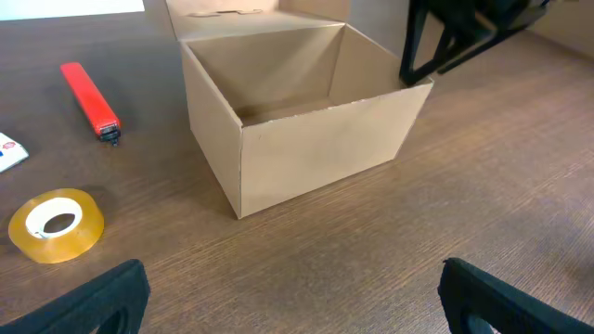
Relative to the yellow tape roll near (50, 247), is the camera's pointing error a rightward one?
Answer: yes
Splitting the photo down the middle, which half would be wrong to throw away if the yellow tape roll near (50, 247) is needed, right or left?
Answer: left
